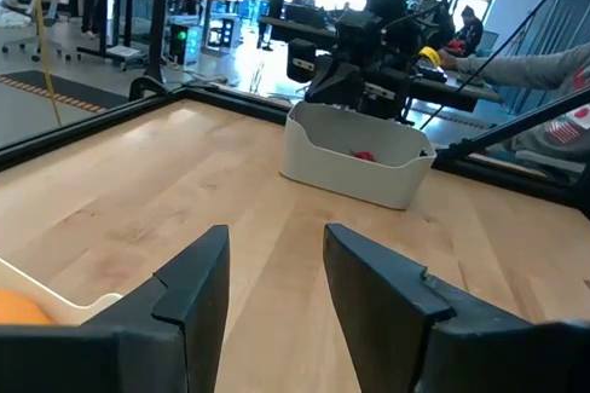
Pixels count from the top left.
How far off is the light grey rectangular basket from whoever took this picture? Answer in a sentence.

It's roughly 0.607 m from the lens.

Tell me if the light grey rectangular basket is wider than 0.09 m. (yes/no)

Yes.

